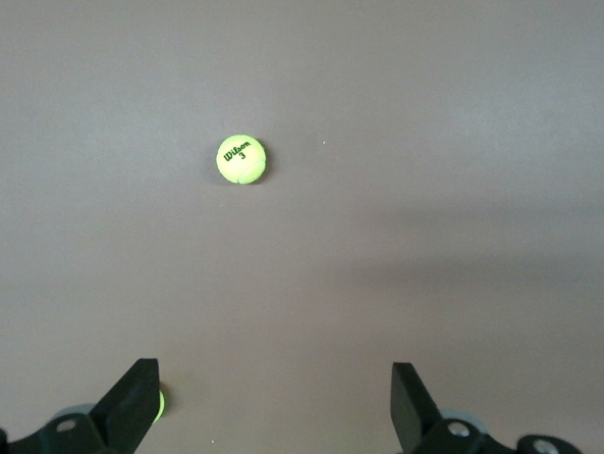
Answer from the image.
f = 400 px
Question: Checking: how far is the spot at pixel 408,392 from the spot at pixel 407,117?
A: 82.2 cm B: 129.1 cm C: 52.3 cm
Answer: C: 52.3 cm

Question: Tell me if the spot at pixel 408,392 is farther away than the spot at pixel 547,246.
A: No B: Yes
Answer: A: No

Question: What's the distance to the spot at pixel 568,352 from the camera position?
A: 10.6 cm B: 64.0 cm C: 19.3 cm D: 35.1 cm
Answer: B: 64.0 cm

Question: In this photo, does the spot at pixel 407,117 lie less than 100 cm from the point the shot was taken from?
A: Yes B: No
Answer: A: Yes

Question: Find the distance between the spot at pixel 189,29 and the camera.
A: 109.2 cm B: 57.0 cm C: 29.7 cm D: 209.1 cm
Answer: B: 57.0 cm

